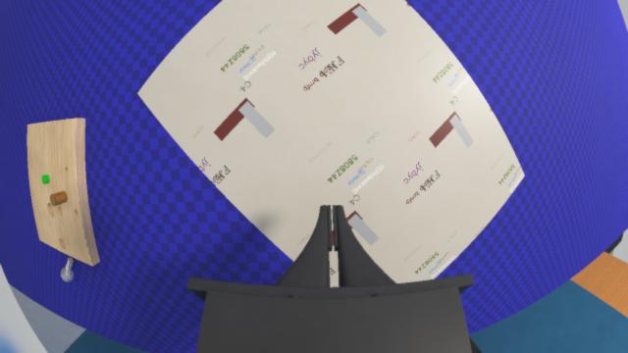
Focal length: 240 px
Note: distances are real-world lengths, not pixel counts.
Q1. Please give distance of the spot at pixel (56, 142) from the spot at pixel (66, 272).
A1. about 161 mm

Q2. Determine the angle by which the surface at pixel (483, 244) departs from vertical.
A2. about 90 deg

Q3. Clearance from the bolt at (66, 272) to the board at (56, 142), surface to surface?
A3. about 6 mm

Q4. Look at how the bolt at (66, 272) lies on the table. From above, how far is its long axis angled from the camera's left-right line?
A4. about 46 deg

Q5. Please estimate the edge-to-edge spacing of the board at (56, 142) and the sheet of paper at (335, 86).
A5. about 77 mm

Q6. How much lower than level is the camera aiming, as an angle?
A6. about 81 deg

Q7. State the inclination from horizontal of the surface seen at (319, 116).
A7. about 0 deg

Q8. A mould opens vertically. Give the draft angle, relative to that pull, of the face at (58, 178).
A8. about 90 deg

